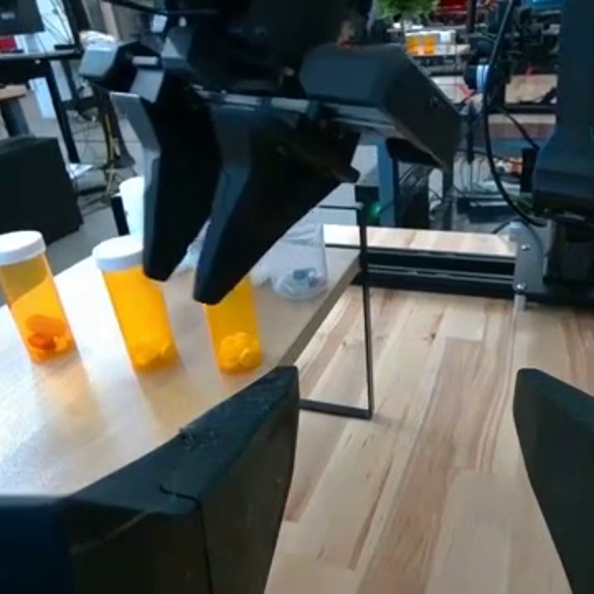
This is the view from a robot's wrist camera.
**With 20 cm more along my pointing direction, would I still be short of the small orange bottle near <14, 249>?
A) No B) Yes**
A

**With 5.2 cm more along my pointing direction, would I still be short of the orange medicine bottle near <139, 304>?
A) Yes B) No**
A

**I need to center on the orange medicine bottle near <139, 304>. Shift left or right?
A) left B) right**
A

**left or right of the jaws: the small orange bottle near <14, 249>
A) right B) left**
B

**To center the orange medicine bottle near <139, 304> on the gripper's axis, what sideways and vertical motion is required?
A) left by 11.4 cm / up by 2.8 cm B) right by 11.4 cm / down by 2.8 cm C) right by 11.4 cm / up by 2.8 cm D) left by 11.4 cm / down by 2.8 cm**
D

